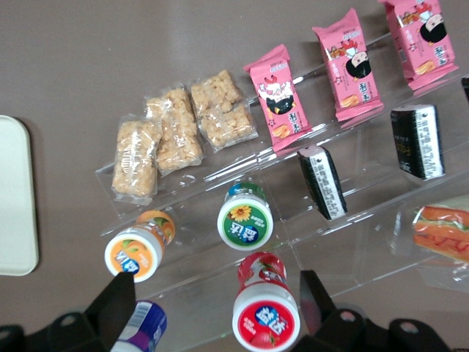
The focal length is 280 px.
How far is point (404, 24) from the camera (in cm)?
33.2
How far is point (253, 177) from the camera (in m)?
0.44
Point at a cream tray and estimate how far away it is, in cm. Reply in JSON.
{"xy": [15, 199], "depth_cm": 45.8}
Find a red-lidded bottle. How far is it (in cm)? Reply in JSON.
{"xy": [266, 314], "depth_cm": 22.3}
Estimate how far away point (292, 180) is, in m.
0.44
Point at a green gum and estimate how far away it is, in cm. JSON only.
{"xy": [245, 222], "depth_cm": 27.5}
